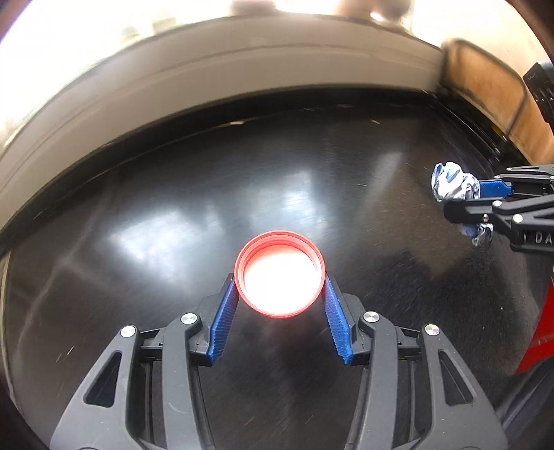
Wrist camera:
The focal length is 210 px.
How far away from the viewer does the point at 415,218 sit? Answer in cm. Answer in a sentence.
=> From the lens, the point at 415,218 is about 20.1 centimetres away.
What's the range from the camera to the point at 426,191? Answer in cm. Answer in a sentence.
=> Measured from the camera, the point at 426,191 is 22.4 centimetres away.
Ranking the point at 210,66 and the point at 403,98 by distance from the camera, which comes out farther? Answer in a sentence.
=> Out of the point at 210,66 and the point at 403,98, the one further from the camera is the point at 403,98.
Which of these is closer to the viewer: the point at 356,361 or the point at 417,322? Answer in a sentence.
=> When the point at 356,361 and the point at 417,322 are compared by distance to the camera, the closer is the point at 356,361.
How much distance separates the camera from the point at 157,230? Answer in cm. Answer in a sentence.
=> The point at 157,230 lies at roughly 19.9 centimetres from the camera.
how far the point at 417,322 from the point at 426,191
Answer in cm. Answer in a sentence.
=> As the crow flies, the point at 417,322 to the point at 426,191 is 16.8 centimetres.
